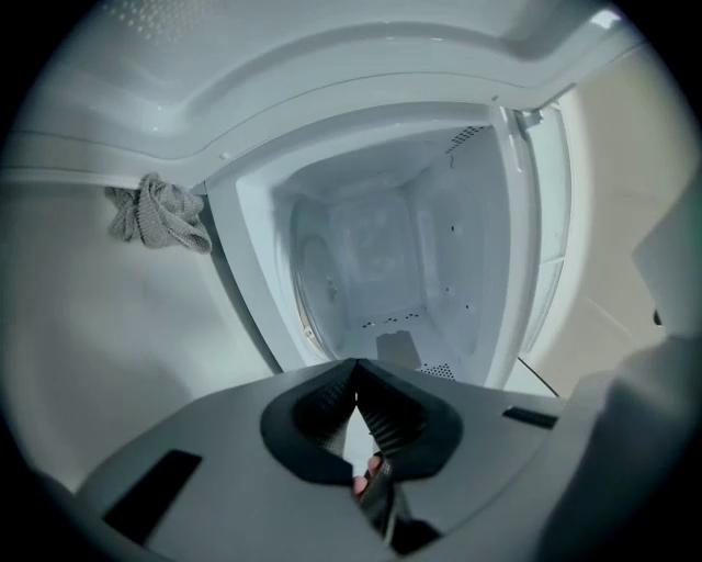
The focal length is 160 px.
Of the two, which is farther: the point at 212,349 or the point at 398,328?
the point at 398,328

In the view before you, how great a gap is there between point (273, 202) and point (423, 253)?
0.895ft

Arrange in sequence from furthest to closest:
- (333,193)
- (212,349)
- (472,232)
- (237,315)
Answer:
(333,193) > (472,232) > (237,315) > (212,349)

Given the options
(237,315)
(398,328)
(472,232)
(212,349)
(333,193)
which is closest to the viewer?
(212,349)

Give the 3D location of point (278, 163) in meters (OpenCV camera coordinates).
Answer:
(-0.047, -0.074, 0.086)

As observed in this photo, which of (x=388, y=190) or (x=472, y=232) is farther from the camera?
(x=388, y=190)

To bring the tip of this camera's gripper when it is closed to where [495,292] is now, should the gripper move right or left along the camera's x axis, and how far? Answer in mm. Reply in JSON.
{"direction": "right", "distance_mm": 120}

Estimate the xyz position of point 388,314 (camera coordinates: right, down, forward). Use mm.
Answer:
(81, 78, 366)

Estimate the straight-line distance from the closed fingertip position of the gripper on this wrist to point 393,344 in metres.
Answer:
0.208

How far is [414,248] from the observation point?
0.328 m

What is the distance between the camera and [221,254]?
116 mm

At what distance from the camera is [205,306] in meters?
0.095

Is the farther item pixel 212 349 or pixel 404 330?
pixel 404 330

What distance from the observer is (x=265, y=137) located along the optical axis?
0.064 m

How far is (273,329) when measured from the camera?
0.119 metres

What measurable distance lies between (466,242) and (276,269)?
199 mm

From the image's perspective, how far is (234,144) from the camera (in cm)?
5.9

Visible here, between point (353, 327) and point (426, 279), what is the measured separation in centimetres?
18.6

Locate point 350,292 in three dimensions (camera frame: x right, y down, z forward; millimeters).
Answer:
(-6, 28, 362)

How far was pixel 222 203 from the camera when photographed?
3.43 inches

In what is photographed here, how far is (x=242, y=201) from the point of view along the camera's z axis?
90 millimetres

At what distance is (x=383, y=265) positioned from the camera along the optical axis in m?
0.343

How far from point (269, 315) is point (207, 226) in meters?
0.082

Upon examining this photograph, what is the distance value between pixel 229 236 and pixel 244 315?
0.234 ft

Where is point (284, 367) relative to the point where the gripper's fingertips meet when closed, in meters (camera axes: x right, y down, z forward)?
(-0.070, 0.026, 0.023)

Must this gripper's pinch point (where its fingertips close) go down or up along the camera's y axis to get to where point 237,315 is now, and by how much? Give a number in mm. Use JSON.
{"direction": "up", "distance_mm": 23}

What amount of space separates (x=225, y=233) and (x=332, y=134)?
92 millimetres
